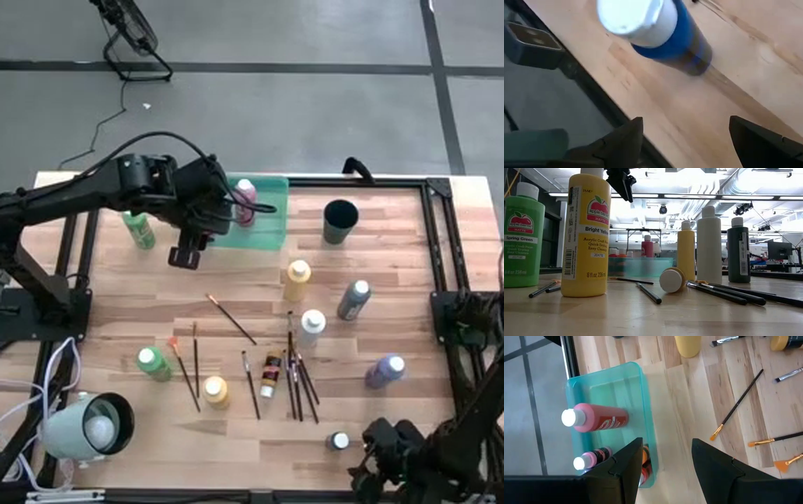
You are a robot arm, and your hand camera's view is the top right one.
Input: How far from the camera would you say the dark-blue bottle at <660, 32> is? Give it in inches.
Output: 2.8 in
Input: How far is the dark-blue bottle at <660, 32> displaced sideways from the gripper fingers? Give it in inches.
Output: left by 0.6 in
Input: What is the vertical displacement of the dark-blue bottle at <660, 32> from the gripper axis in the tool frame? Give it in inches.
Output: up by 2.2 in
